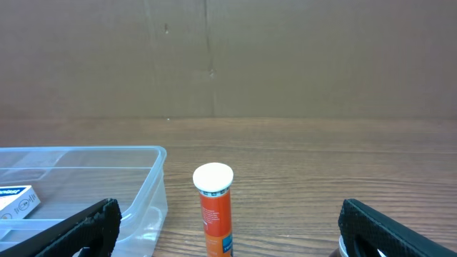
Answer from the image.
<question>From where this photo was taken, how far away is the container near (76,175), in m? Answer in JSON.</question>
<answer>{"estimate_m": 0.355}</answer>
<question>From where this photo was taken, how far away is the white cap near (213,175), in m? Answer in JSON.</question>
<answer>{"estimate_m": 0.198}</answer>
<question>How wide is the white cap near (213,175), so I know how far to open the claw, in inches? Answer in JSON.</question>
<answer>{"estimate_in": 1.3}</answer>
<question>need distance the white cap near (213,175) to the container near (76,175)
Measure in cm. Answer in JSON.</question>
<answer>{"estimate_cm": 27.2}</answer>
